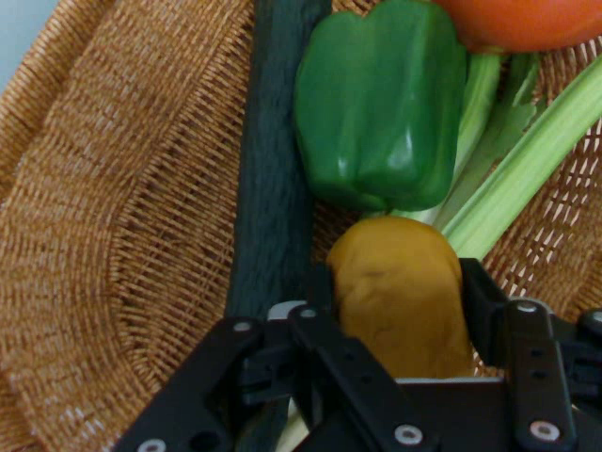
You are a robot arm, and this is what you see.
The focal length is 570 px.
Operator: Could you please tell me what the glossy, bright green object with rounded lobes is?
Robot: A green bell pepper
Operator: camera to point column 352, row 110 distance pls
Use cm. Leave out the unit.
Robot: 22
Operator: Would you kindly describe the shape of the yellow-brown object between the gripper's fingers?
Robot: It has a rounded, lumpy, roughly oval shape.
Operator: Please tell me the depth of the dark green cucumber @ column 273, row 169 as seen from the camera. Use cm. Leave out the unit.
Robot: 24
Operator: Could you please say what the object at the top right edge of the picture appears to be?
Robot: It appears to be a red-orange tomato, only partly in view.
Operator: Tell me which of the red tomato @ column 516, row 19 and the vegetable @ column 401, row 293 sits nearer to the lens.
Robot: vegetable
